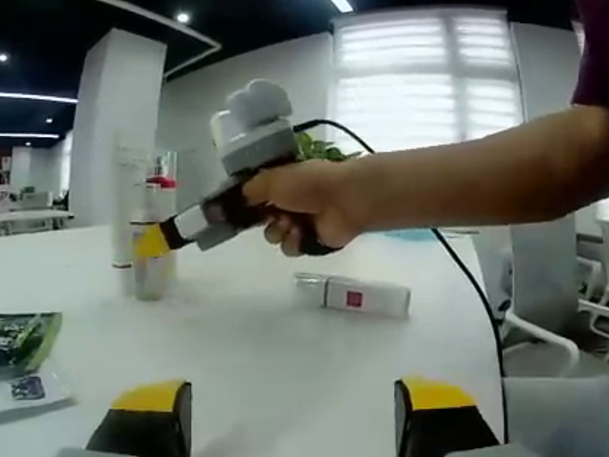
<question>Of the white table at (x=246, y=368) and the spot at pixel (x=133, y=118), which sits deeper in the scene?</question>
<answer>The spot at pixel (x=133, y=118)</answer>
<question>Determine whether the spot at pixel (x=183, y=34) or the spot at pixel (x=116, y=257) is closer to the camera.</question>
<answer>The spot at pixel (x=116, y=257)</answer>
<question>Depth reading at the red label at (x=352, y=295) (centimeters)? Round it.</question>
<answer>28 cm</answer>
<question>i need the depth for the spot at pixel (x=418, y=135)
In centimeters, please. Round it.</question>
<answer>232 cm</answer>
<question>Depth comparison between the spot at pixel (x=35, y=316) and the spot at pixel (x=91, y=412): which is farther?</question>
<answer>The spot at pixel (x=35, y=316)</answer>
